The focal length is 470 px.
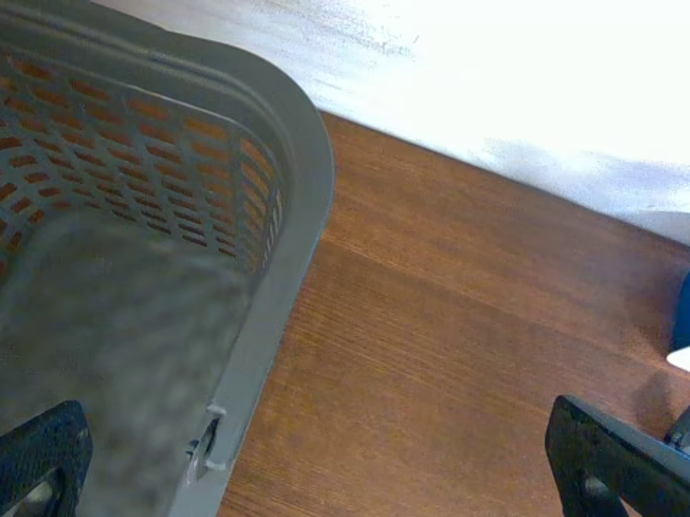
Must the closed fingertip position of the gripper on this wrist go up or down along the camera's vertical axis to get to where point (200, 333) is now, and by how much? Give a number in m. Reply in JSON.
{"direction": "down", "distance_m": 0.036}

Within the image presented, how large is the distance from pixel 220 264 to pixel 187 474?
29.5cm

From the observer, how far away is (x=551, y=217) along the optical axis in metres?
0.532

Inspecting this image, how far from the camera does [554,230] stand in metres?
0.528

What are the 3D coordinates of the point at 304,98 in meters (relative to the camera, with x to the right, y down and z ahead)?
(-0.020, -0.076, 0.221)

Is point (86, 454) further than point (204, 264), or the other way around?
point (204, 264)

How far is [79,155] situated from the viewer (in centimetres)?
35.0

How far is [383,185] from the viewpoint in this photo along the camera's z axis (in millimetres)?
521

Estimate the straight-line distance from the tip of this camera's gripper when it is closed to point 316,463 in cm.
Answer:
36.9

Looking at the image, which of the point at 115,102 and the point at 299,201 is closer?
the point at 299,201

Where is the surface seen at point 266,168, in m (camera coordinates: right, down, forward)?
(-0.044, -0.050, 0.256)

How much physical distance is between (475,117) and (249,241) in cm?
26.5

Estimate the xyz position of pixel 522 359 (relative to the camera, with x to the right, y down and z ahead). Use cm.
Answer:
(17.8, 10.2, 48.0)

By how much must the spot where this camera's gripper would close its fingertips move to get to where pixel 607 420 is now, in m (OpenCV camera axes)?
(0.052, -0.005, -0.010)

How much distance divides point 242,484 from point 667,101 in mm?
485

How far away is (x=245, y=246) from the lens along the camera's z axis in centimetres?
39.0

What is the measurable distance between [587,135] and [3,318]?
0.567 metres

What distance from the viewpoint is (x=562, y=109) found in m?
0.430

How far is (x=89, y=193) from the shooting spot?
405mm

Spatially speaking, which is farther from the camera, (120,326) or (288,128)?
(120,326)

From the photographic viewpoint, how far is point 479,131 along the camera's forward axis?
0.492m

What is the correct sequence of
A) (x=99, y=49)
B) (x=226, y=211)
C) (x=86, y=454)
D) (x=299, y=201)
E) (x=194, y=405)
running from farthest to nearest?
(x=194, y=405), (x=226, y=211), (x=99, y=49), (x=299, y=201), (x=86, y=454)

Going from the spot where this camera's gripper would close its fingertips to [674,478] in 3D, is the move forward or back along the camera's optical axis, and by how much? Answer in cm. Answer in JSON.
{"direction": "back", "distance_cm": 2.8}

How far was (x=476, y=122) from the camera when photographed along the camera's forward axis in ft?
1.582

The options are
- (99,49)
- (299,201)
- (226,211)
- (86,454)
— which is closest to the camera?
(86,454)

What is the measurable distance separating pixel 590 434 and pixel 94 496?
0.421 meters
